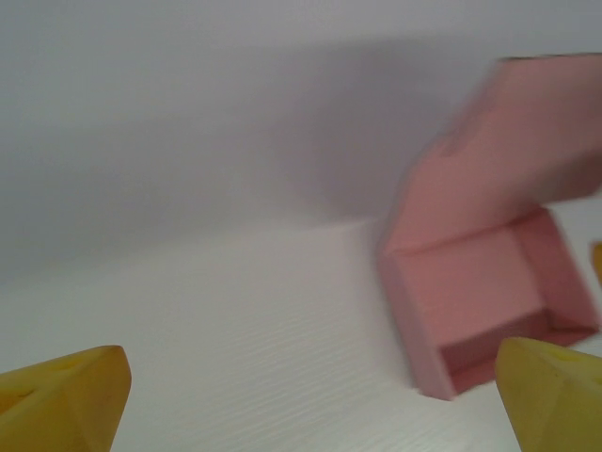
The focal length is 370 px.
- How far forward of the tool tip is the pink box near [480, 272], along the tool axis (cm)? Answer in JSON.
- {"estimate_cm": 20.1}
- Relative to my gripper, is the pink box near [480, 272] on the left or the right? Answer in JSON.
- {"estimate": "right"}
